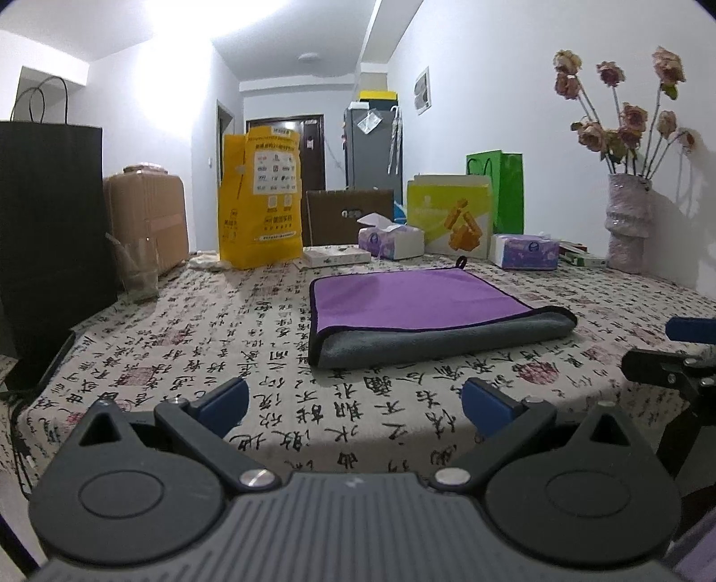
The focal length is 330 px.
[request] What's the distance to the yellow bag located at column 260, row 201 from the camera position?
(a) 26.4 inches
(b) 40.6 inches
[reply] (a)
[request] How far does the camera sit from the vase located at column 627, row 224?
(a) 23.3 inches
(b) 41.9 inches
(c) 13.0 inches
[reply] (a)
[request] Identify the one closer to the camera: the towel located at column 420, row 308 or the tabletop located at column 188, row 358.
(a) the tabletop
(b) the towel
[reply] (a)
[request] I'm trying to figure out if the spot at column 377, row 113 or the spot at column 439, row 141 is closer to the camera. Which?
(a) the spot at column 377, row 113
(b) the spot at column 439, row 141
[reply] (b)
[request] Distance of the spot at column 207, row 143 from the lens?
(a) 74.8 inches
(b) 118.3 inches
(c) 47.3 inches
[reply] (b)
[request] Taking 19 inches as the threshold, is the spot at column 415, row 252 beyond it from the camera?
(a) Yes
(b) No
[reply] (a)
[request] In terms of distance from the camera, does the spot at column 373, row 305 exceed the spot at column 370, row 140?
(a) Yes
(b) No
[reply] (b)
[request] Let me know the depth of the spot at column 108, row 255.
(a) 18.6 inches
(b) 9.7 inches
(c) 5.1 inches
(d) 35.5 inches
[reply] (a)
